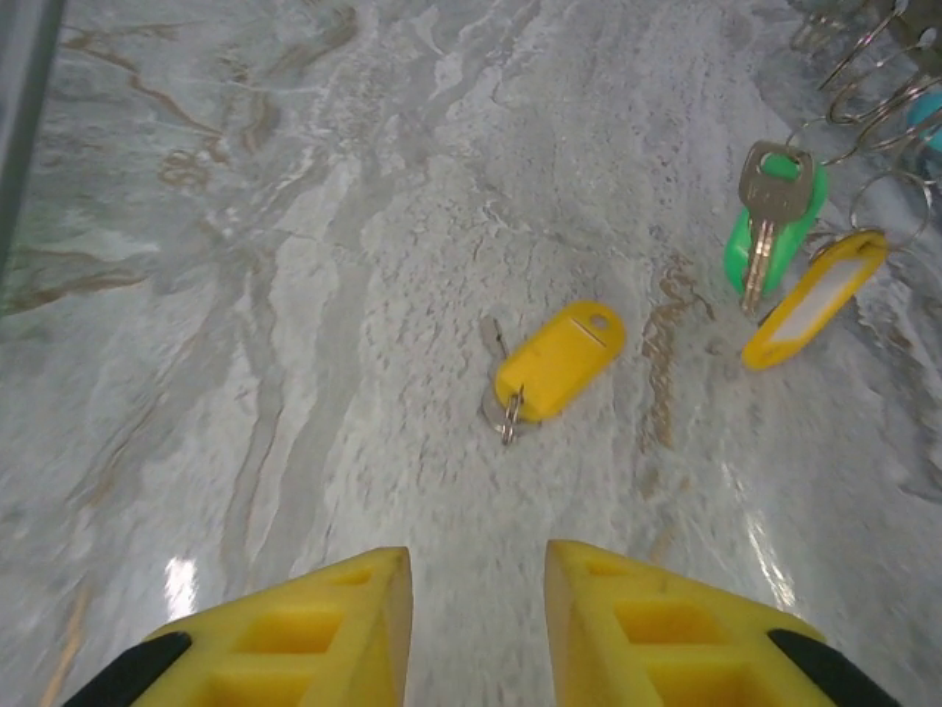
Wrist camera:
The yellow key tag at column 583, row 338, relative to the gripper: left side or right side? Right.
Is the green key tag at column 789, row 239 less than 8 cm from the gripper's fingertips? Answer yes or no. No.
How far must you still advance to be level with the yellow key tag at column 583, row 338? 9.3 cm.
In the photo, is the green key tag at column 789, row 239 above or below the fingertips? Above.
